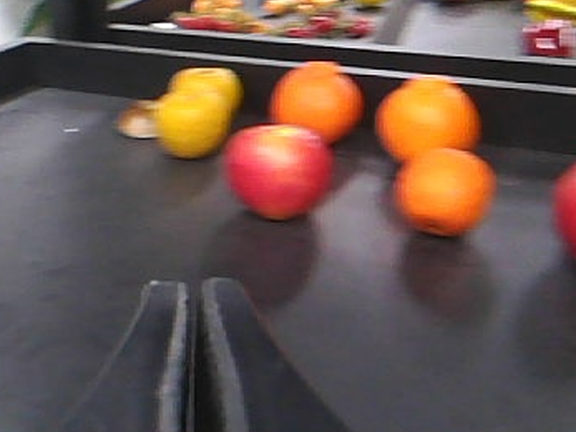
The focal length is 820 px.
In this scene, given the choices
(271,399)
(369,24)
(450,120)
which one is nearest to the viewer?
(271,399)

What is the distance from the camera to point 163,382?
8.8 centimetres

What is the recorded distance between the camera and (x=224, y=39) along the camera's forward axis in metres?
1.152

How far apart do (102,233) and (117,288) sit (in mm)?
102

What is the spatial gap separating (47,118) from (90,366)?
1.809 feet

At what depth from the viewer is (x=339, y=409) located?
0.550 meters

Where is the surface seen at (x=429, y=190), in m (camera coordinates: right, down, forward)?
(0.120, -0.023, 0.729)

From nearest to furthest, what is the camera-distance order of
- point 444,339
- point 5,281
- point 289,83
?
point 444,339, point 5,281, point 289,83

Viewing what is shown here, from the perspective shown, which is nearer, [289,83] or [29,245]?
[29,245]

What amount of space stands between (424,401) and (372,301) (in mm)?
119

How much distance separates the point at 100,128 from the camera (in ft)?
3.343

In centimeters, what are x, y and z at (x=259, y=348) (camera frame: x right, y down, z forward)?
(-0.3, 1.5, 9.9)

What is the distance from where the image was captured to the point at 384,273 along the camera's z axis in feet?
2.306

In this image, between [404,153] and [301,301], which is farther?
[404,153]

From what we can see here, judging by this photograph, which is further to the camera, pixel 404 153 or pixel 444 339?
pixel 404 153

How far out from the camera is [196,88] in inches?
37.31

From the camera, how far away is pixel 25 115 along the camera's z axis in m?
1.062

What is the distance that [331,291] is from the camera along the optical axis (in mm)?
675

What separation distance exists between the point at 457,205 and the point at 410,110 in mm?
171

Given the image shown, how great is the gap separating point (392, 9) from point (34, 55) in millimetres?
603

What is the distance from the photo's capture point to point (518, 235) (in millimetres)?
765

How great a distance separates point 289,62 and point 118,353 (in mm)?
964

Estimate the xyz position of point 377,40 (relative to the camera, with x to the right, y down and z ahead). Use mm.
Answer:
(133, -261, 1227)
